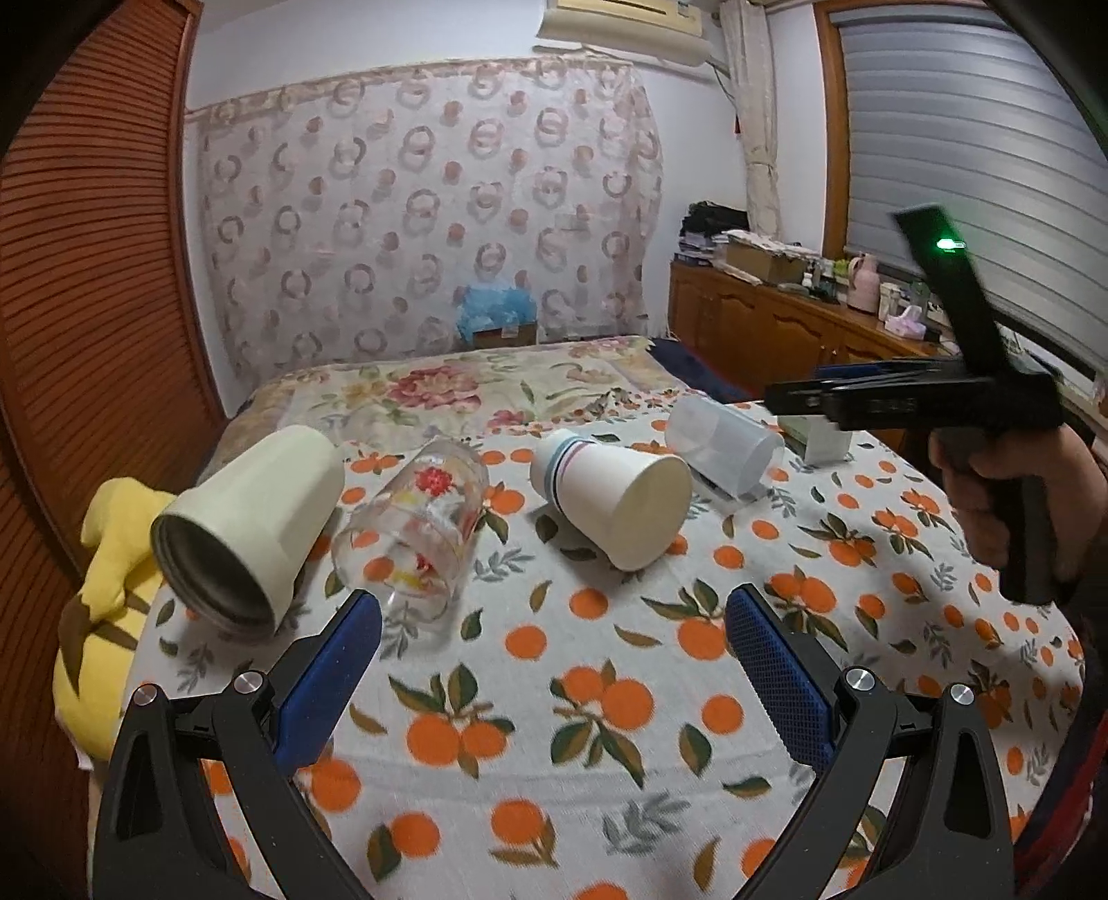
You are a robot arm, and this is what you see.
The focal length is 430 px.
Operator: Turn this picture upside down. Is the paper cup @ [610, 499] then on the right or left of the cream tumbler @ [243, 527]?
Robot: left
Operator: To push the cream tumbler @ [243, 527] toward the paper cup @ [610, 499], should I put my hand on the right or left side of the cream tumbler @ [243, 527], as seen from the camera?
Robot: left
